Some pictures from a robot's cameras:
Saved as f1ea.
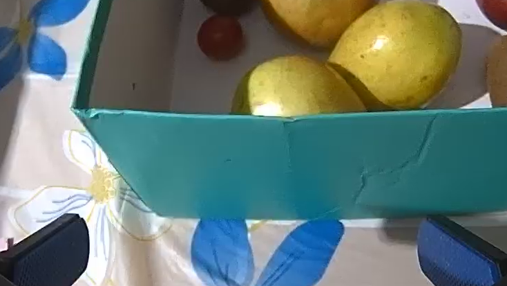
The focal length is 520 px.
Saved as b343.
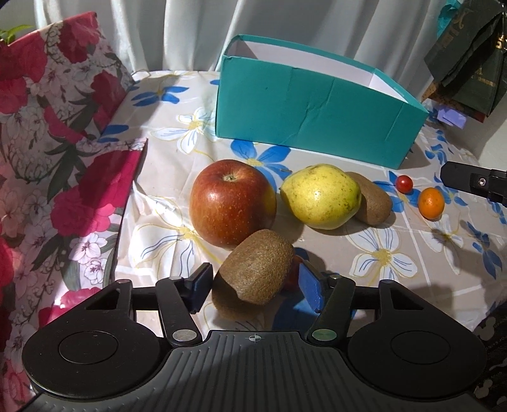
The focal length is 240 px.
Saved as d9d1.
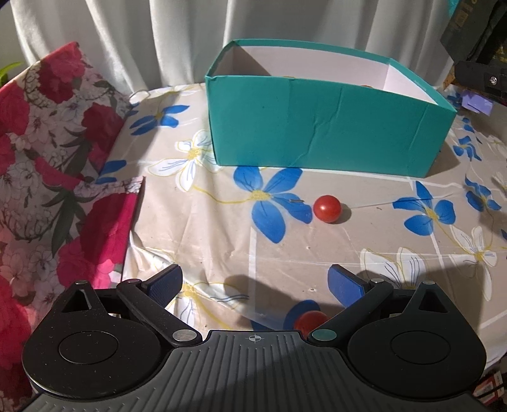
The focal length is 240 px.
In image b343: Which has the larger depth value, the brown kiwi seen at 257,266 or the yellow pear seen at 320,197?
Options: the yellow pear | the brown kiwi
the yellow pear
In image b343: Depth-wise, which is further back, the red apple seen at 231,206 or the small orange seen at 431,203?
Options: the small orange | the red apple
the small orange
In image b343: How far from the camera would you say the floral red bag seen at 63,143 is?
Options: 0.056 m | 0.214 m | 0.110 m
0.214 m
